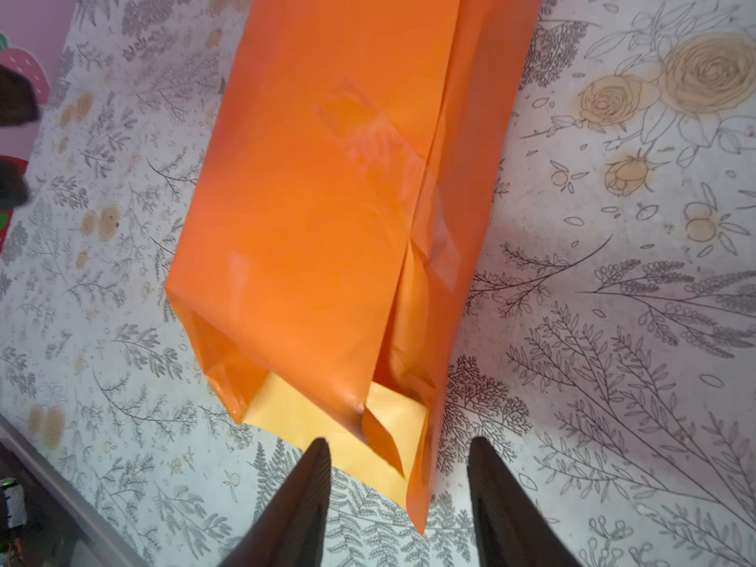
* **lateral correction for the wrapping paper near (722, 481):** Right
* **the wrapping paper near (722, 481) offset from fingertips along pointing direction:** 20 millimetres
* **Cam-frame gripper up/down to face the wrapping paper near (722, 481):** Down
